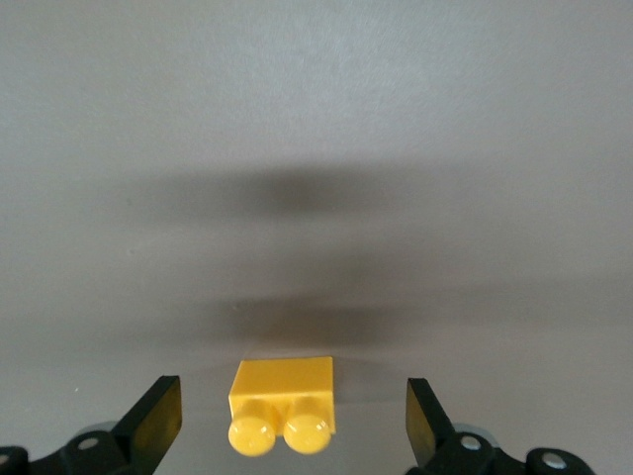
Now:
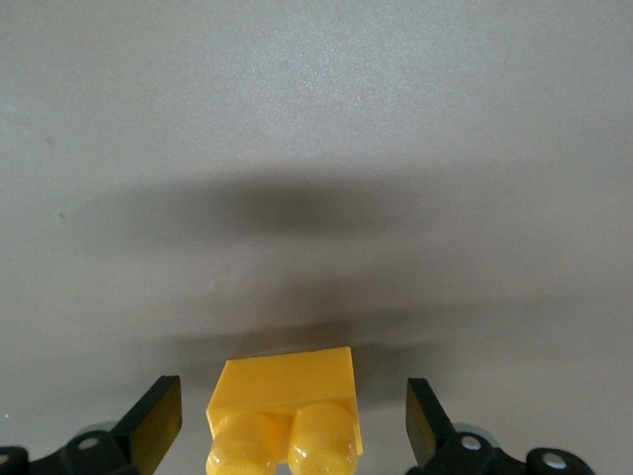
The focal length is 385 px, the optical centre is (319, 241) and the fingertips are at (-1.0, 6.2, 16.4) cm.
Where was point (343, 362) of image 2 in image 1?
[326, 368]
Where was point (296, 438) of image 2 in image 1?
[290, 418]
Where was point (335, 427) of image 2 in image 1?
[318, 413]
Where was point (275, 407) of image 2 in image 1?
[276, 396]
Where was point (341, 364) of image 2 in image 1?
[325, 369]
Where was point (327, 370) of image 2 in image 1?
[314, 373]
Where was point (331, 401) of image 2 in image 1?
[316, 394]
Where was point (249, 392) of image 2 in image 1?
[258, 385]
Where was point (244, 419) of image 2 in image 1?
[255, 404]
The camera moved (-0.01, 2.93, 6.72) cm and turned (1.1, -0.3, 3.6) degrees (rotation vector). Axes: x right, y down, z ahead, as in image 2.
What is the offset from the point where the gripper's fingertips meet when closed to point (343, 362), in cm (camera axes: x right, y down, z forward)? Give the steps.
Same point in image 1: (326, 368)
Lens distortion: small, but the shift is too small to rely on once the turn is undone
Estimated depth ≈ 18.0 cm
Right of the camera = (x - centre x) * depth / focal length = (343 - 319) * 18.0 / 385 = 1.1 cm
Down from the camera = (y - centre y) * depth / focal length = (362 - 241) * 18.0 / 385 = 5.7 cm
From the fingertips = (right, down, depth) - fingertips = (1.1, 5.7, 18.0) - (-1.0, 6.2, 16.4) = (2.1, -0.5, 1.6) cm
Between the fingers? no
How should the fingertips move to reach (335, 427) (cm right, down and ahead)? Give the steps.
Same point in image 1: (318, 413)
Lens distortion: small
With the camera's turn undone = (318, 413) rotated by (-1.1, 0.3, -3.6) degrees = (331, 422)
Parallax in y = 422 - 427 = -5 px, too small to triangulate
Estimated depth ≈ 14.7 cm
Right of the camera = (x - centre x) * depth / focal length = (335 - 319) * 14.7 / 385 = 0.6 cm
Down from the camera = (y - centre y) * depth / focal length = (427 - 241) * 14.7 / 385 = 7.1 cm
From the fingertips = (right, down, depth) - fingertips = (0.6, 7.1, 14.7) - (-1.0, 6.2, 16.4) = (1.6, 0.9, -1.7) cm
Between the fingers? yes
